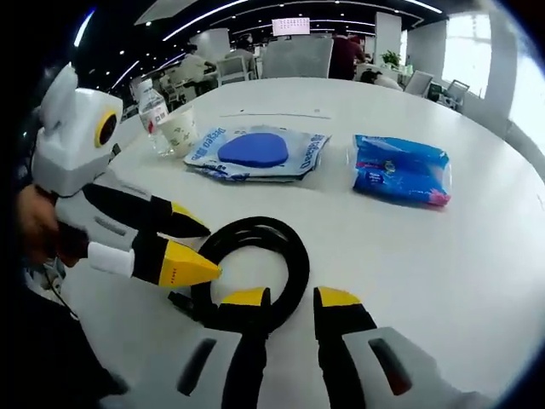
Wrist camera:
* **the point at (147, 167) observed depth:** 0.311 m.
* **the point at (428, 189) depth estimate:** 0.172 m.
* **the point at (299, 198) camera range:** 0.209 m.
